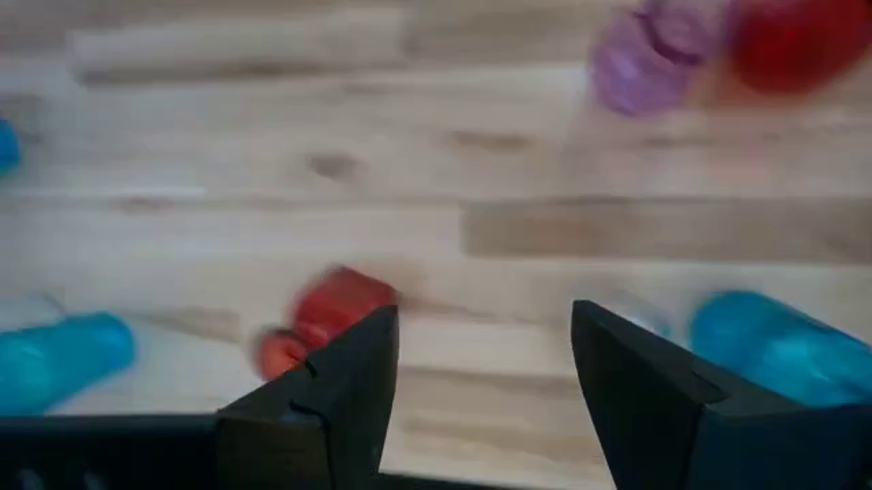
[request] distance gripper fingertips→the red vase located at [800, 41]? Answer in centimetres. Round it.
[reply] about 25 cm
